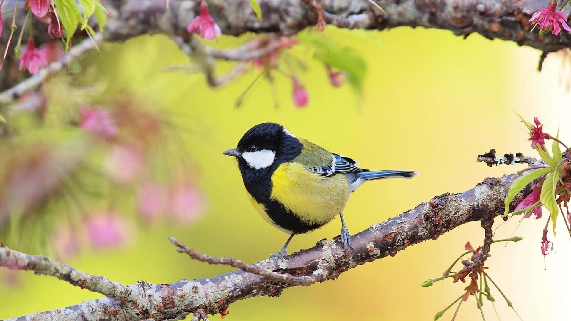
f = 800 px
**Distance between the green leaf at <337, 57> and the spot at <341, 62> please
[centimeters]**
0.5

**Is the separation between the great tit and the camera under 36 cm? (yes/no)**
no

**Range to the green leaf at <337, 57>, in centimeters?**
57.4

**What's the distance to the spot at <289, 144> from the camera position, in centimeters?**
59.9

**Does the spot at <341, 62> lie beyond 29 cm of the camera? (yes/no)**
yes

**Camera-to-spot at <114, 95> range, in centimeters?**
66.0

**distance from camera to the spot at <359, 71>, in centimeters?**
57.5

